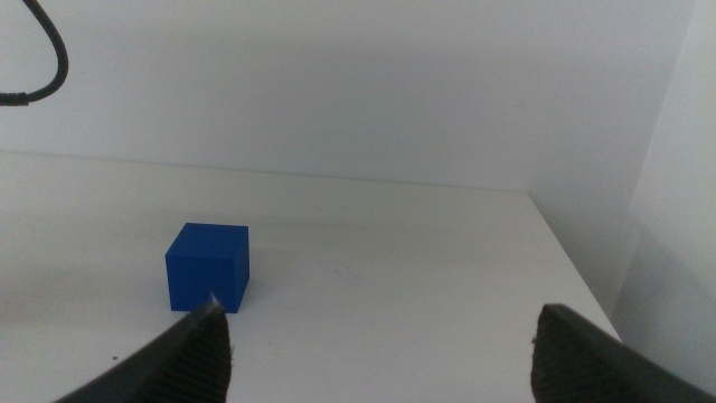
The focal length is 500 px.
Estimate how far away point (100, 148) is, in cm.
65.5
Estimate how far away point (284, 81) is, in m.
0.607
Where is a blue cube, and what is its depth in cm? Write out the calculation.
Position in the image: (209, 265)
Edge pixels: (165, 266), (249, 269)
Size in pixels = sqrt((249 - 165)**2 + (269 - 266)**2) = 84 px
Physical size ~ 6.5 cm
Distance = focal length * physical size / size in pixels = 500 * 6.5 / 84 = 38.7 cm
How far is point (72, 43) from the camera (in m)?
0.598
